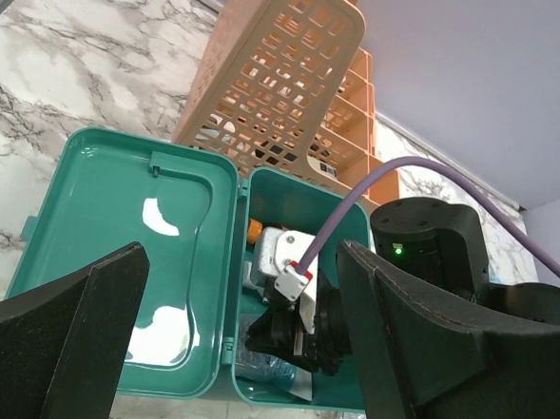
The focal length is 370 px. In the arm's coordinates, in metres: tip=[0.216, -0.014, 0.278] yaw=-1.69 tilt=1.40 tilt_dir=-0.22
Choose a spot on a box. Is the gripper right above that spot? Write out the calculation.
Box: pixel (351, 231)
Going straight down, the gripper lands at: (112, 338)
Gap right in the picture ≈ 0.232 m
Gap up in the picture ≈ 0.123 m
Picture right, in the arm's axes = (cos(yaw), sin(yaw)) = (cos(-1.69), sin(-1.69)) = (-0.119, -0.993)
Picture up, in the arm's axes = (-sin(yaw), cos(yaw)) = (0.993, -0.119)
Move = gap right * picture right + gap up * picture up = 0.232 * (-0.119, -0.993) + 0.123 * (0.993, -0.119) = (0.095, -0.245) m
Target = tip + move = (0.216, -0.014) + (0.095, -0.245) = (0.311, -0.259) m
Length of the move = sqrt(0.095^2 + (-0.245)^2) = 0.263 m
Lined up (within 0.02 m)? 0.263 >= 0.02, so no
